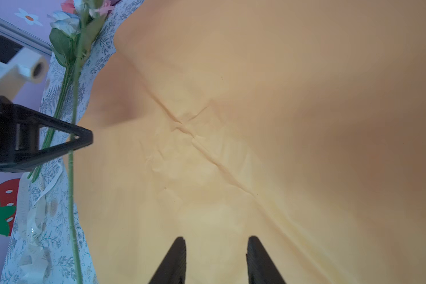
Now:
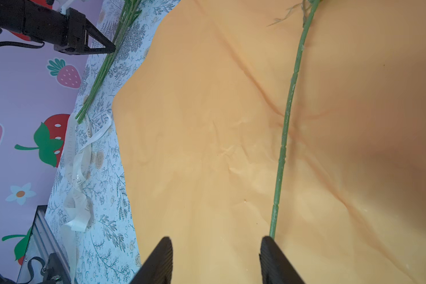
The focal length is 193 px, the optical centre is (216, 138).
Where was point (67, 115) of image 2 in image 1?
[19, 178]
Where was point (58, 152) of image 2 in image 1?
[11, 219]
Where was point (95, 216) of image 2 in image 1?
[53, 262]
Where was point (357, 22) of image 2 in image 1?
[207, 57]
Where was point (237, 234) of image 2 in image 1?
[163, 216]
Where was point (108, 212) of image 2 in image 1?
[65, 252]
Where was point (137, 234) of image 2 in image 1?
[92, 258]
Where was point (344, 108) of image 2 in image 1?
[208, 107]
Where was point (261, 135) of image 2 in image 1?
[168, 140]
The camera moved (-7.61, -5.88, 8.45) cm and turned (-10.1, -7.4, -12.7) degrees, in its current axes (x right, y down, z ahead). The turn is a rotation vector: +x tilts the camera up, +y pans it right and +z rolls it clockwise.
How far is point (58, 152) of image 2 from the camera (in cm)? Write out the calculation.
Match in image 1: (11, 219)
Lens distortion: small, but non-square pixels can throw off triangulation
Depth ≈ 62.7 cm
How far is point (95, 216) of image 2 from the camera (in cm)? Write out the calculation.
Match in image 1: (53, 262)
Lens distortion: small, but non-square pixels can throw off triangulation
Depth ≈ 39.6 cm
